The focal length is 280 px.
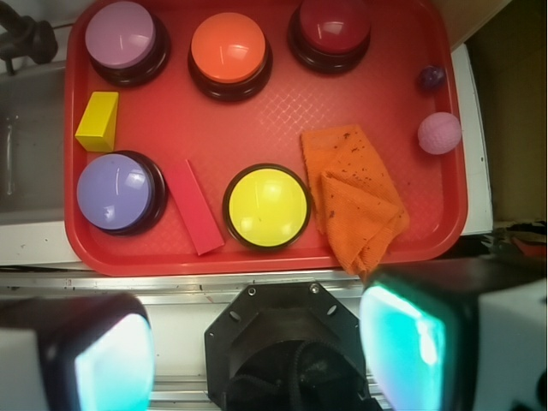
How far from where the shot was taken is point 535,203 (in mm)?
255

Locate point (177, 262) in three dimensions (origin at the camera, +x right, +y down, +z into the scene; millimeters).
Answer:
(-84, 54, 286)

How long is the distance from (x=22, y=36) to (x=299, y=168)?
12.67 inches

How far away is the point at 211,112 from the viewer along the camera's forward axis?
301 mm

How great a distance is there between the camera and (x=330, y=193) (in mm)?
268

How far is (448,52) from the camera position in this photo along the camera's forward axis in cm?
28.8

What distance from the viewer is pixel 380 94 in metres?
0.300

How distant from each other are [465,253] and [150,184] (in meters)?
0.336

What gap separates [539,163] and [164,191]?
37.7 cm

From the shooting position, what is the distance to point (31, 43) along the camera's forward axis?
27.3 cm

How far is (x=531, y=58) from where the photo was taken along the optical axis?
23.9cm

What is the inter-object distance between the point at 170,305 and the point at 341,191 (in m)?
0.205

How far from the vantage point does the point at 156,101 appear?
0.302 metres

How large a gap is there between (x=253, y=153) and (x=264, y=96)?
0.064 metres

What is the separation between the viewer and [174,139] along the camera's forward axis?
30.0cm

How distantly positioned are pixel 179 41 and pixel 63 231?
245 millimetres

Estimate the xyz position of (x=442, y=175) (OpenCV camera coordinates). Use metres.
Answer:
(0.196, -0.036, 0.296)

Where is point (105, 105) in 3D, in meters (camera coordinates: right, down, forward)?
(-0.163, -0.110, 0.290)
